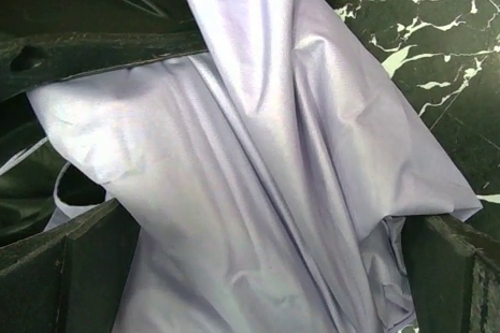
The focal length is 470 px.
Work out how far the fabric at [260, 146] is from the camera's viewpoint. In cm, please. Answer in a sentence.
The camera is 12.4 cm from the fabric at [260, 146].
